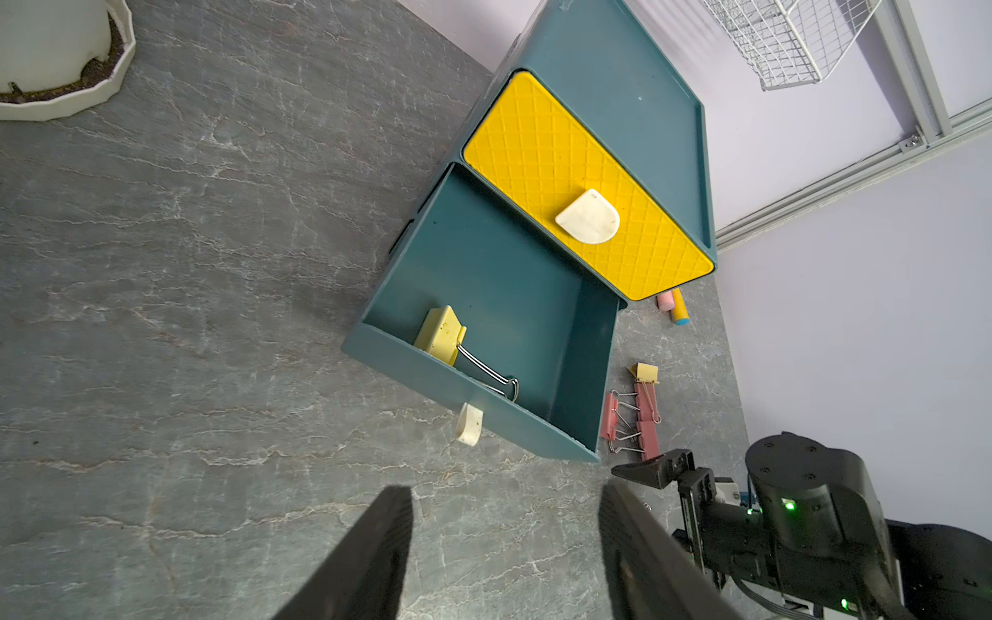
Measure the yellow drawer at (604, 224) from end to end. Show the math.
True span ≈ 17.6 cm
Endpoints: (490, 110), (669, 288)
Apparent span = √((669 - 490)² + (288 - 110)²) = 252 px
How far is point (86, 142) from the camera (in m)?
0.24
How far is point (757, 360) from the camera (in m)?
0.74
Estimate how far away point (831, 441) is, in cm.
61.5
